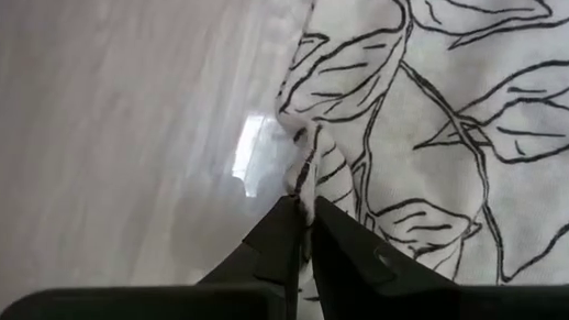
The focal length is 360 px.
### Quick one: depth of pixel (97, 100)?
roughly 13.6 centimeters

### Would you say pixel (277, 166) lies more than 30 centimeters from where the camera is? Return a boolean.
false

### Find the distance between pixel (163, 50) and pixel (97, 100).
roughly 3.3 centimeters

